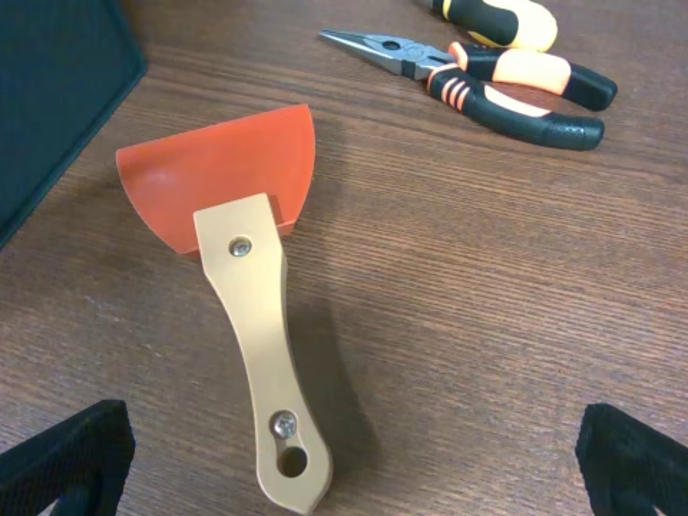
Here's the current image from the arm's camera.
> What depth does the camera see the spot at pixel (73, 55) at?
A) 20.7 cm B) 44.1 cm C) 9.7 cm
A
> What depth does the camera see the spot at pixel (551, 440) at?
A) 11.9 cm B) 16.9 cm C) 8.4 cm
B
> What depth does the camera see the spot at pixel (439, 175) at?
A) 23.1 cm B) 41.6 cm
A
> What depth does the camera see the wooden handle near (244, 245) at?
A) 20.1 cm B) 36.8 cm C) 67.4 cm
A
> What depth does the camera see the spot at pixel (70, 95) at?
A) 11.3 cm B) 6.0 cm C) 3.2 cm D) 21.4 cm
D
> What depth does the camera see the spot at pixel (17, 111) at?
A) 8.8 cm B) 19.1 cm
B
